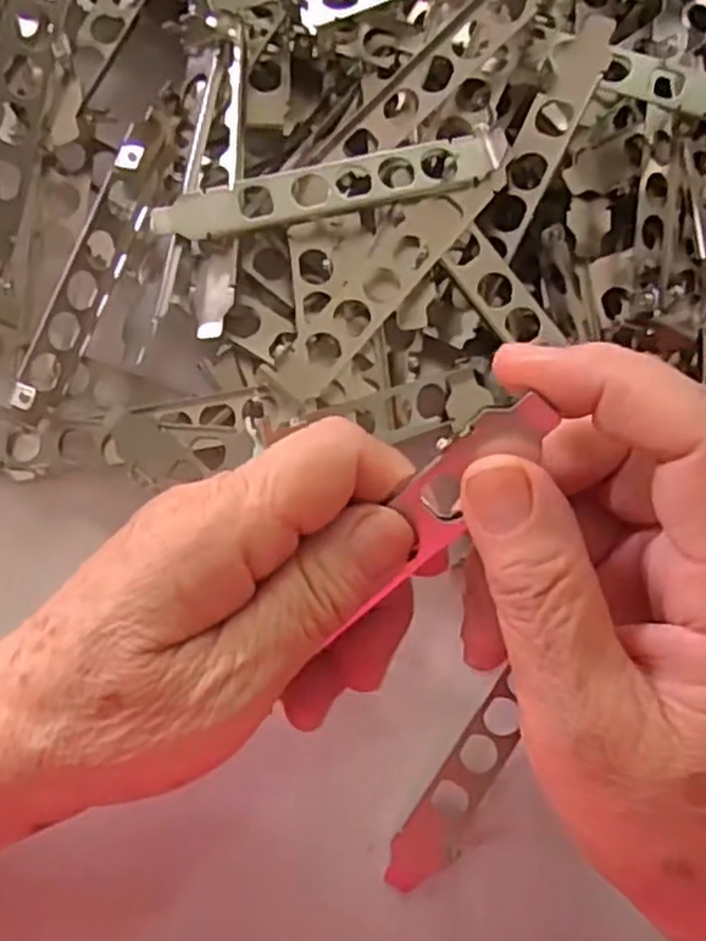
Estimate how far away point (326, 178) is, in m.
0.269
